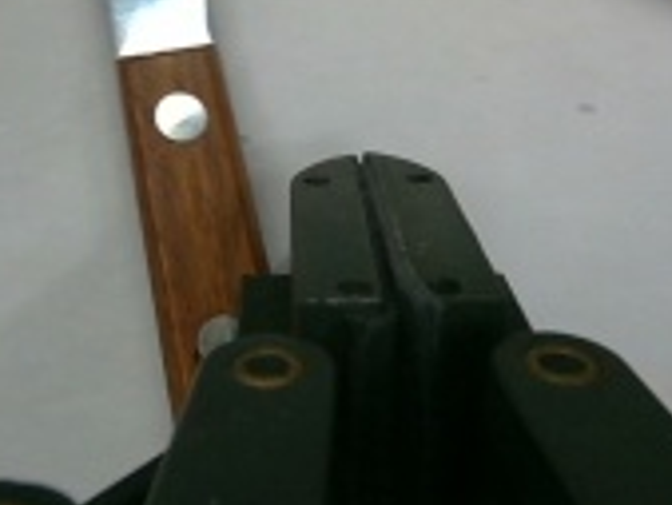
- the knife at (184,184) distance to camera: 108 mm
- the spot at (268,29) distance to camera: 117 mm
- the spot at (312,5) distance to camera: 119 mm
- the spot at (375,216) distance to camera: 89 mm
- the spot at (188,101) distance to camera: 110 mm
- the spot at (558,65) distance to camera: 123 mm
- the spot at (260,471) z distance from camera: 57 mm
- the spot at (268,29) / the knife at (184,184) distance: 26 mm
